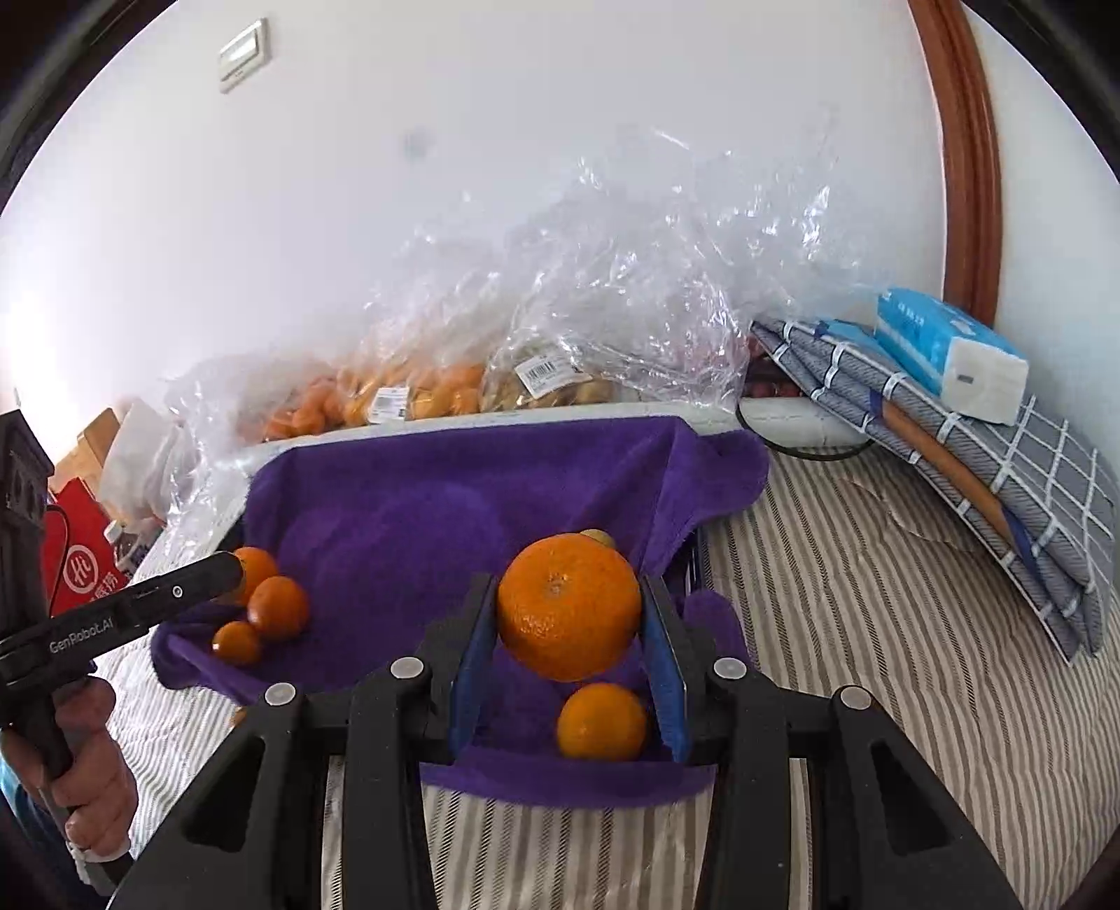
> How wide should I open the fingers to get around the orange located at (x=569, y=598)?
37 mm
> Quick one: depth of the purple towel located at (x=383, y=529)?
274 mm
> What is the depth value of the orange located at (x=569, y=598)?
102 mm
